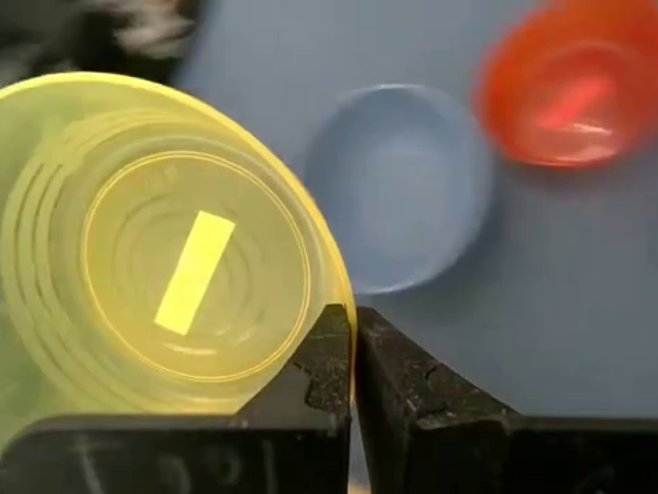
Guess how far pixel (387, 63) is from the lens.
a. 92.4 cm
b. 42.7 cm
b

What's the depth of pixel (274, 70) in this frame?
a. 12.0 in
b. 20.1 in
b

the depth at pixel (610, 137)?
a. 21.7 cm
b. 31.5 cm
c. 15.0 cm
b

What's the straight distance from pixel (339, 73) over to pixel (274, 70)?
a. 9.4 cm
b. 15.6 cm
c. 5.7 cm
a

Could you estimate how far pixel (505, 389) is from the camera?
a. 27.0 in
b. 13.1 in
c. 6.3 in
b

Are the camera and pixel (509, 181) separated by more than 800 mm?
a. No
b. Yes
a

